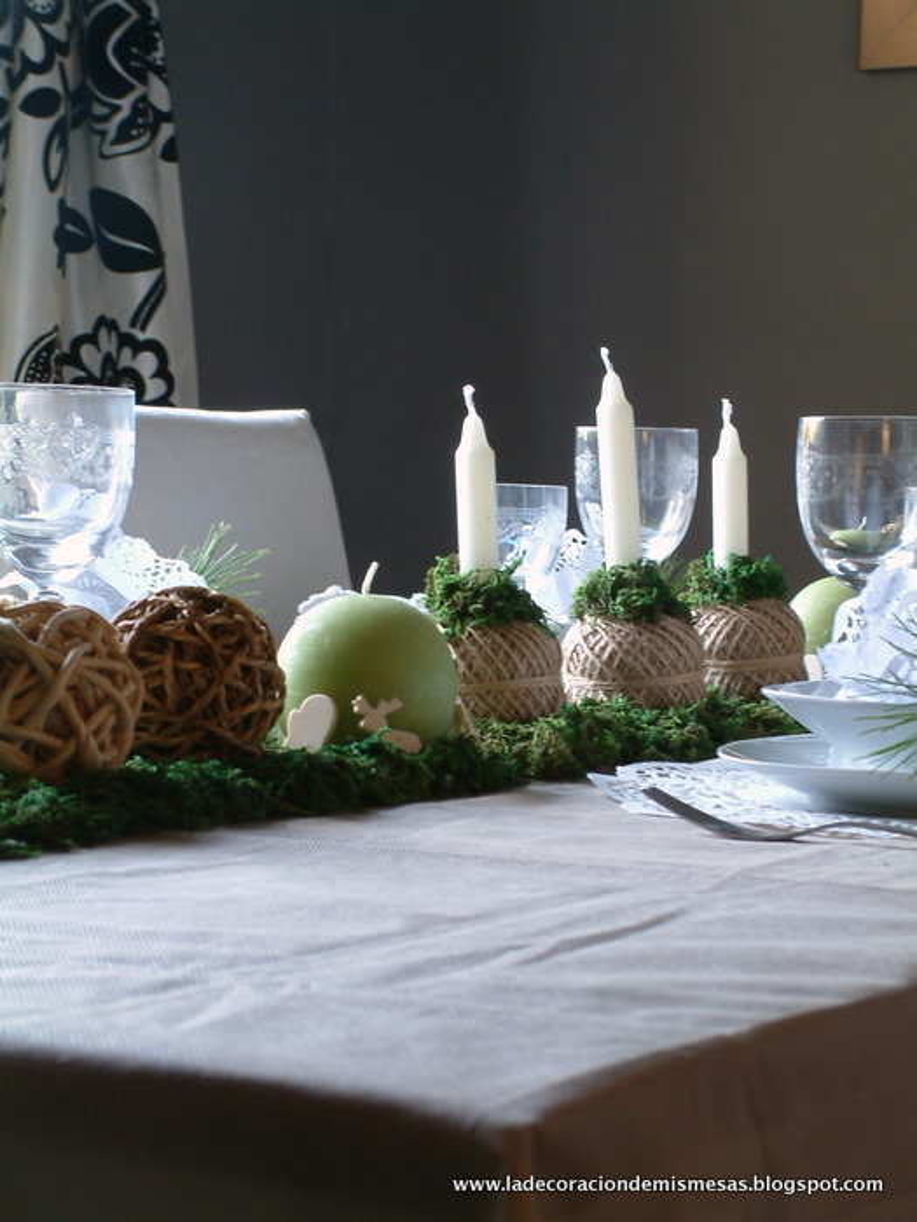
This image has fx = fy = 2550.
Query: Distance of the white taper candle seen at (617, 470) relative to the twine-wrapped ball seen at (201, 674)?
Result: 0.33 m.
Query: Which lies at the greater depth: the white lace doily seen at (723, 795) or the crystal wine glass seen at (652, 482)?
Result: The crystal wine glass.
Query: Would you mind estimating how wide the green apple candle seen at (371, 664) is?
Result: 0.10 m.
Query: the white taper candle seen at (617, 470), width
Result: 0.02 m.
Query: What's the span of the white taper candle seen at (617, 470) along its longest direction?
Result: 0.13 m.
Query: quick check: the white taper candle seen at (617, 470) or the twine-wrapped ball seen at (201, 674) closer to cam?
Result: The twine-wrapped ball.
